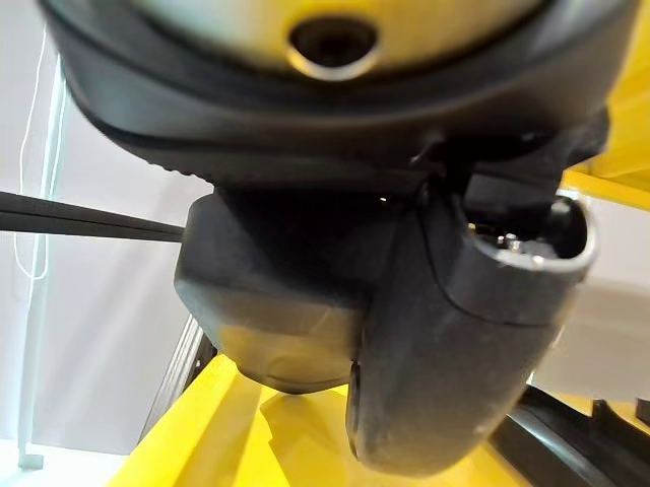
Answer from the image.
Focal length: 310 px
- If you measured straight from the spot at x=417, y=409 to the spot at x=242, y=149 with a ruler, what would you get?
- 75 mm
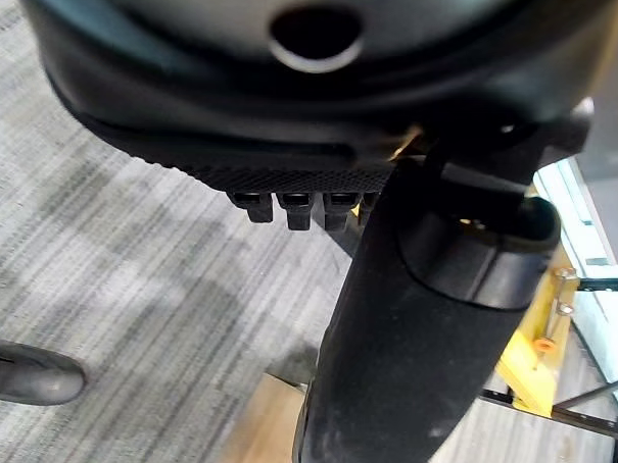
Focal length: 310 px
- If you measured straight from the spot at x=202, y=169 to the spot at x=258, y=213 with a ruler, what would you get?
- 100 mm
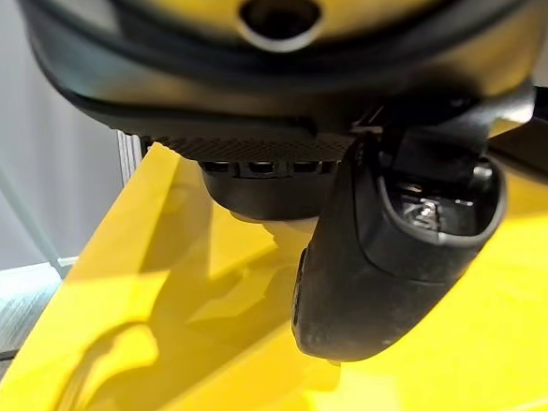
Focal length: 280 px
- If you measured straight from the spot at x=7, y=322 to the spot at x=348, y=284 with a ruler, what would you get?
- 1191 mm
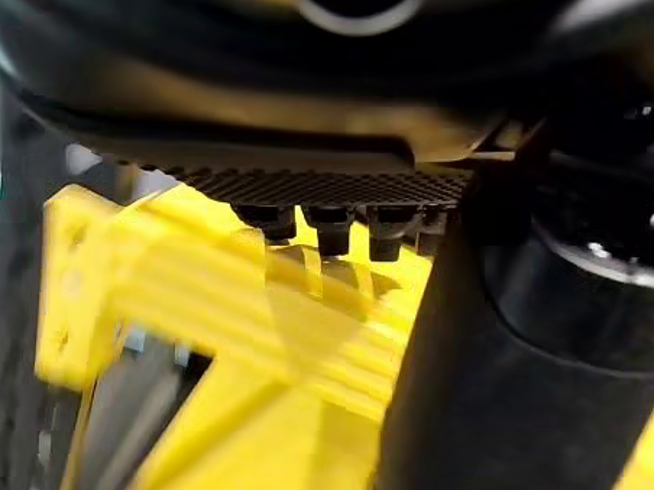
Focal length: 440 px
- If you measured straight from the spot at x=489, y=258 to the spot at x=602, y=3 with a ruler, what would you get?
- 31 mm
